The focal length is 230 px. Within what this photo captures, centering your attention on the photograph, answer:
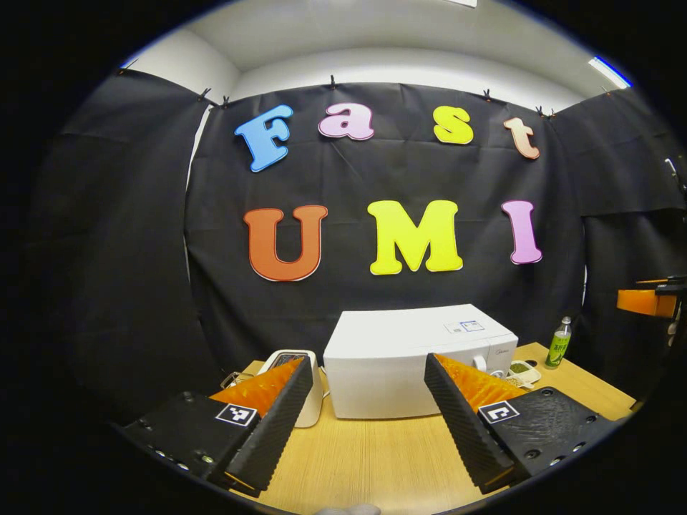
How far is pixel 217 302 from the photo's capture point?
0.751 m

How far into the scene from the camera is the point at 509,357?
1.076 feet

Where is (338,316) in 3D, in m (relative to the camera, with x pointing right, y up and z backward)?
(-0.021, -0.228, -0.756)

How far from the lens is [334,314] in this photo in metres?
0.756

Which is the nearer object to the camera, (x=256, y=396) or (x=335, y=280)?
(x=256, y=396)

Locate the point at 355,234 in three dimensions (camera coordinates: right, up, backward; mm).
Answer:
(39, 89, -765)

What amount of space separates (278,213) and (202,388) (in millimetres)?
840

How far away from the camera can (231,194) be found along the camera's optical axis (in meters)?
0.756

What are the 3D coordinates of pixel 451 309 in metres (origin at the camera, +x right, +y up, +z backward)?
(0.286, -0.159, -0.548)

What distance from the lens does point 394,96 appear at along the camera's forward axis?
2.408 ft

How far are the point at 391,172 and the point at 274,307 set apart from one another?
0.683 m

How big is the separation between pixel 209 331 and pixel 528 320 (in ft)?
4.160

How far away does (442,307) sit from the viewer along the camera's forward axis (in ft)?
1.862

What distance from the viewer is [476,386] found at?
0.084 m

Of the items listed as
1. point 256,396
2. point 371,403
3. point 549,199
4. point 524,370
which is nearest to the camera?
point 256,396

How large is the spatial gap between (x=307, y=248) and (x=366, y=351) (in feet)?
1.543

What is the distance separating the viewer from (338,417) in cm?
40.8

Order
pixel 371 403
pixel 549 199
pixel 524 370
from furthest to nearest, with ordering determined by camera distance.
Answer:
pixel 549 199 → pixel 524 370 → pixel 371 403

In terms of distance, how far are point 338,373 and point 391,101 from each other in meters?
1.079

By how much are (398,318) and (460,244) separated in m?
0.430

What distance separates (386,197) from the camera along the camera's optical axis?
763 millimetres

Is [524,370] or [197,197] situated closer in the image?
[524,370]
